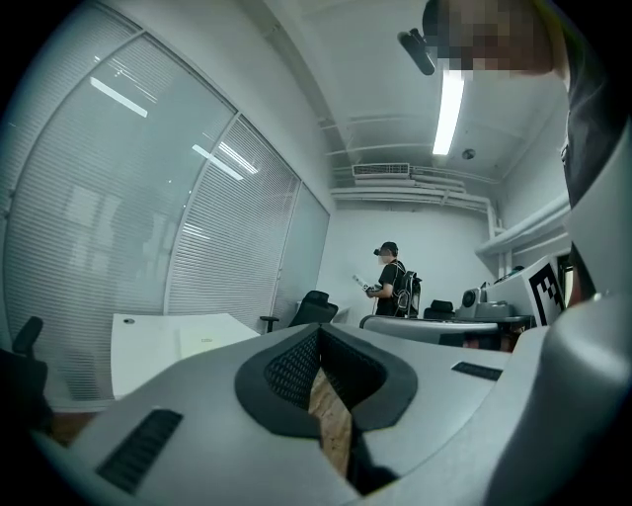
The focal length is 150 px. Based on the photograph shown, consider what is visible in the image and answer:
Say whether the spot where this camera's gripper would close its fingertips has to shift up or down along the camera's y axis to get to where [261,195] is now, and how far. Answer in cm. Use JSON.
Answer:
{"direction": "up", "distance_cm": 59.0}

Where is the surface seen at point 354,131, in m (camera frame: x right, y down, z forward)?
(0.572, -1.846, 1.904)

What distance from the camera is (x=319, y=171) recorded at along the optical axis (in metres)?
2.199

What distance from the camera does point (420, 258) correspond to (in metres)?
2.193

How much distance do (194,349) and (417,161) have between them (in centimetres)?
347.0

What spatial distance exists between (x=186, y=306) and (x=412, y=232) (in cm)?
307.3

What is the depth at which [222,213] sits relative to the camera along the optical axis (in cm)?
101.1

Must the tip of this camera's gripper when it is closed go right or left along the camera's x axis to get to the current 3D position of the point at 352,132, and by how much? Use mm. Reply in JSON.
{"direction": "right", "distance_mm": 531}

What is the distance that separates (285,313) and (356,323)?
118.1 centimetres

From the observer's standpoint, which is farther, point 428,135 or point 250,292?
point 428,135

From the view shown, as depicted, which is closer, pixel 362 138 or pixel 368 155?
pixel 362 138

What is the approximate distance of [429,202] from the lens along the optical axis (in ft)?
6.724

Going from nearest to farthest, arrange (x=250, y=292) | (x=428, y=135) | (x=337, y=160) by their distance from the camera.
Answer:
(x=250, y=292) < (x=428, y=135) < (x=337, y=160)

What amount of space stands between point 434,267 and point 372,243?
1135 millimetres

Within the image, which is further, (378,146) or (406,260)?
(406,260)

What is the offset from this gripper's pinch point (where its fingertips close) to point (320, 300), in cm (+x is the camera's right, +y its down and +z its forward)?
(3.3, 53.4, 159.6)

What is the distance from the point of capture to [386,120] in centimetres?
140.0

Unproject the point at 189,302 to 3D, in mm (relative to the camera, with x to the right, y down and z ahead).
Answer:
(-896, 362, 824)

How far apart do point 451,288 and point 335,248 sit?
210.9 centimetres

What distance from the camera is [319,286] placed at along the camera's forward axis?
255.2 centimetres

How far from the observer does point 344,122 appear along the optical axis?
173.9 cm

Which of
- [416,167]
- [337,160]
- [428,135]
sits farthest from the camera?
[337,160]

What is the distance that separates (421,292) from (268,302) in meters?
2.274

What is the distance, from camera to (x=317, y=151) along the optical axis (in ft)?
6.762

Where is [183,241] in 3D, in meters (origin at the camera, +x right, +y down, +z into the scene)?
(-0.866, -0.063, 0.774)

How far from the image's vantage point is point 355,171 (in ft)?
7.126

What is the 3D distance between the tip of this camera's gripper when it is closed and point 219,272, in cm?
121.7
